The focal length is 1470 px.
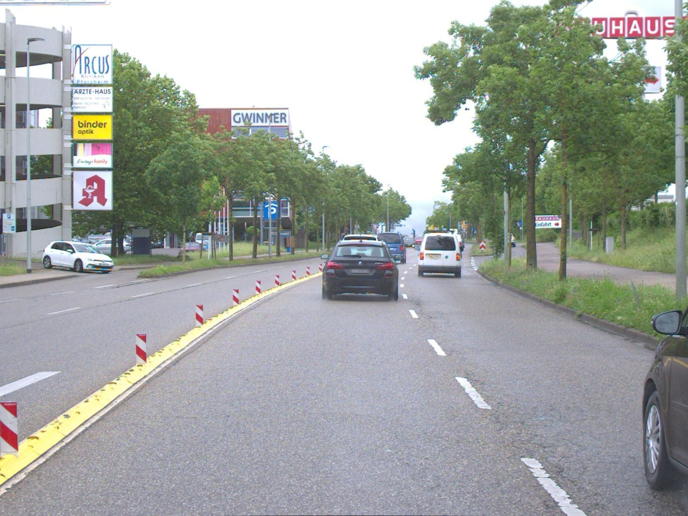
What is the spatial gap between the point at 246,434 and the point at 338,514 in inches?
134

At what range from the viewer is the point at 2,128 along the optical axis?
79833 millimetres

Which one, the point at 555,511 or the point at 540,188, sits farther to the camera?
the point at 540,188

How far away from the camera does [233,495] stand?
28.8ft

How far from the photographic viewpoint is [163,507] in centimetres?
835

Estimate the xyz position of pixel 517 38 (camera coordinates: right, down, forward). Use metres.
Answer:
(5.59, -7.05, 47.58)

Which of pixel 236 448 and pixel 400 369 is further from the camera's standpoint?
pixel 400 369

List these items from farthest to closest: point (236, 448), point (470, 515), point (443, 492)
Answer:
1. point (236, 448)
2. point (443, 492)
3. point (470, 515)

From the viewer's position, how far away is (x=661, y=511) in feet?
27.9

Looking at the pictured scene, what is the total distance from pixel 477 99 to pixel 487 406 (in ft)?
115

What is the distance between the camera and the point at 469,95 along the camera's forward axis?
48.4m

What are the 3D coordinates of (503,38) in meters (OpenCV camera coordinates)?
(5.36, -7.33, 49.50)

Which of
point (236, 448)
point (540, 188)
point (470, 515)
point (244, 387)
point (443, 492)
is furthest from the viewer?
point (540, 188)

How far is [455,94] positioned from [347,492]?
4068 centimetres

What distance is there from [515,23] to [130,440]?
38917 mm

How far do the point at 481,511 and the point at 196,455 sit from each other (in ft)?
9.15

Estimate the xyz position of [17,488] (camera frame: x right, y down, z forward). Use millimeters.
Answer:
(-1989, 1395, 8981)

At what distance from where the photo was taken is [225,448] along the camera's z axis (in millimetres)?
10635

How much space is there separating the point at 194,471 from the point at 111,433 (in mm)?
2062

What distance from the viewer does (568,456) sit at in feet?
34.7

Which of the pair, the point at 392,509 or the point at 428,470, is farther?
the point at 428,470

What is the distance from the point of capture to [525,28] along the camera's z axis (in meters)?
47.6

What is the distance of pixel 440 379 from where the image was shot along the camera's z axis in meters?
16.3
